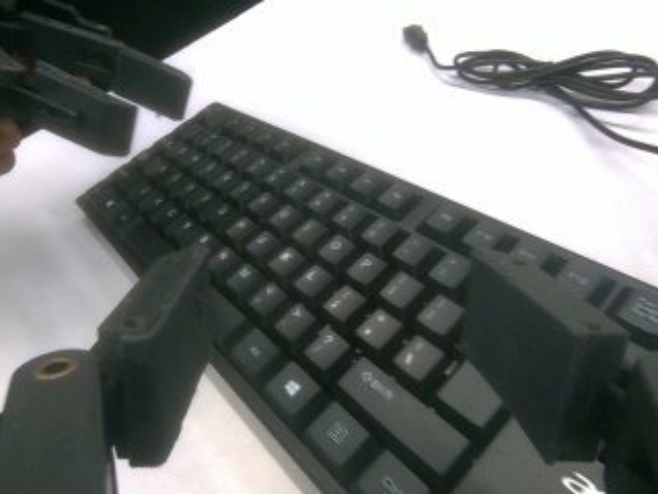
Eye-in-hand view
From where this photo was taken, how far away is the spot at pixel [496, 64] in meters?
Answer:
0.305 meters.
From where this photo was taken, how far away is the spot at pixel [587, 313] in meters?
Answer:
0.073 meters.
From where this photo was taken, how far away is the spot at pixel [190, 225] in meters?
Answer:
0.241 meters.
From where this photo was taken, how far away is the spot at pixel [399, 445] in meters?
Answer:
0.144 meters.
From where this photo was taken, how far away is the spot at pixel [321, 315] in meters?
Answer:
0.187 meters.
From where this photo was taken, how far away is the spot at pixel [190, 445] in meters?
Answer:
0.177 meters.
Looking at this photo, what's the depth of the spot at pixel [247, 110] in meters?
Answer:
0.359 meters.
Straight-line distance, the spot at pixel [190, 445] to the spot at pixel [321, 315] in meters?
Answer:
0.075 meters.
